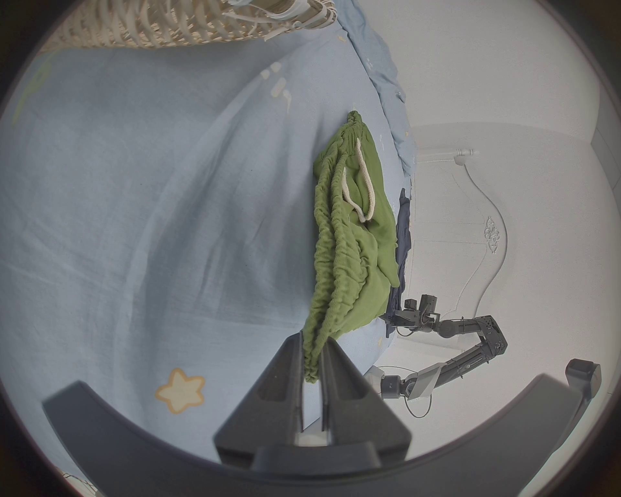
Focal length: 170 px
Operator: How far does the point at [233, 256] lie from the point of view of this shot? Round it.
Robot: 11 centimetres.
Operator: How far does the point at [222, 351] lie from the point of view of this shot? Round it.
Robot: 10 centimetres.
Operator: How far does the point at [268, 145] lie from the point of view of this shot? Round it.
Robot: 12 centimetres.
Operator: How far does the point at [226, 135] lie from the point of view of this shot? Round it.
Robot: 9 centimetres.
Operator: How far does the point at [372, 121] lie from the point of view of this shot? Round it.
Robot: 36 centimetres.
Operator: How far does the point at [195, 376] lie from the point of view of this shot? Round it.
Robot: 8 centimetres.
